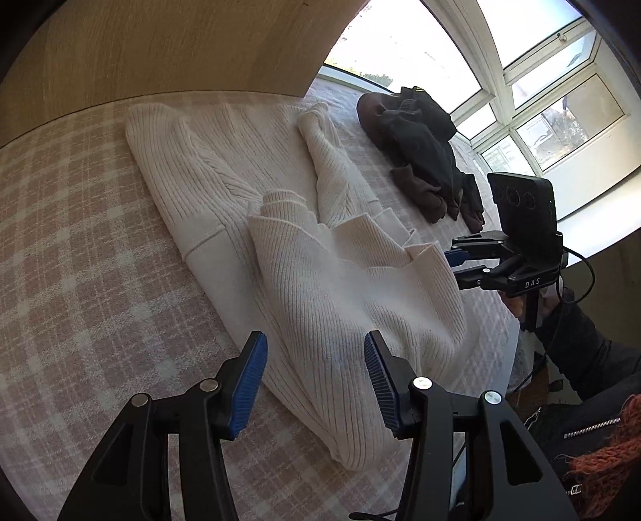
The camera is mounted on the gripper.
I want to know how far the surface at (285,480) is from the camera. 0.136 m.
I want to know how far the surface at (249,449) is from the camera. 0.136 m.
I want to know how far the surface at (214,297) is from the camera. 0.145 m.
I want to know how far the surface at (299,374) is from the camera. 0.131 m.
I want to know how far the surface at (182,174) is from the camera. 0.153 m.
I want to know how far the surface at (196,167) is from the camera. 0.160 m.
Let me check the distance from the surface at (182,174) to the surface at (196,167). 0.013 m.
